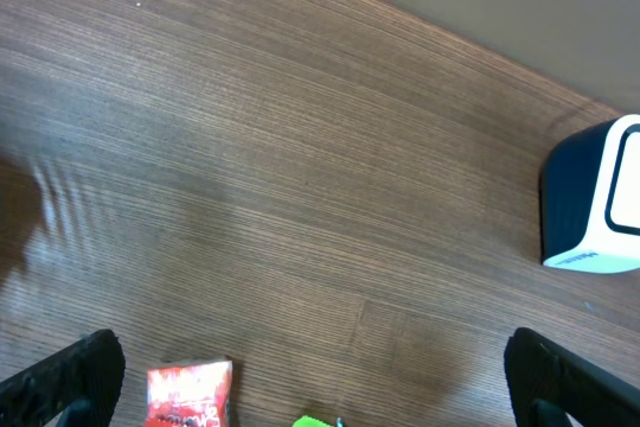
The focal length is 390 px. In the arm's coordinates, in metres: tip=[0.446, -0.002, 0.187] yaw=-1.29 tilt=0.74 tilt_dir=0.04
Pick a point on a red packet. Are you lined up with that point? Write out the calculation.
Red packet: pixel (187, 387)
Spot straight below the gripper: (254, 326)
Gap right in the picture ~ -0.042 m
Gap up in the picture ~ -0.036 m
Picture right, in the arm's axes = (cos(yaw), sin(yaw)) = (cos(-1.29), sin(-1.29)) = (0.277, -0.961)
Picture up, in the arm's axes = (-sin(yaw), cos(yaw)) = (0.961, 0.277)
Move = gap right * picture right + gap up * picture up = -0.042 * (0.277, -0.961) + (-0.036) * (0.961, 0.277) = (-0.046, 0.030) m
Goal = tip + move = (0.446, -0.002) + (-0.046, 0.030) = (0.400, 0.028) m
Distance to move = sqrt((-0.046)**2 + 0.030**2) = 0.055 m
Lined up (within 0.02 m)? 0.055 >= 0.02, so no
